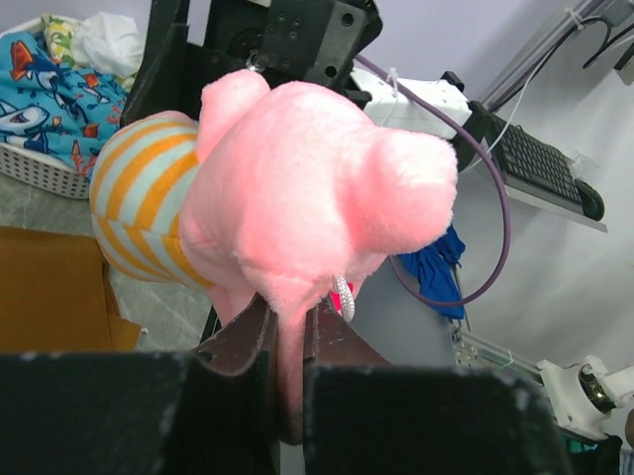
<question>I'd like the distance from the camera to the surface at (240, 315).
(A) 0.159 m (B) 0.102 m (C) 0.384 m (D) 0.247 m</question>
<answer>(B)</answer>
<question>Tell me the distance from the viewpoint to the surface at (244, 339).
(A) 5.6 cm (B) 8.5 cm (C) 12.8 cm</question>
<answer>(B)</answer>
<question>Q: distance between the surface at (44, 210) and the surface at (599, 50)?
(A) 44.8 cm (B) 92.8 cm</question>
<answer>(B)</answer>
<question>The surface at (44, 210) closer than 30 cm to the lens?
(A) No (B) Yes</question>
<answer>(A)</answer>
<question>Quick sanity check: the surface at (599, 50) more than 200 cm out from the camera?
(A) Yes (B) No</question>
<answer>(B)</answer>
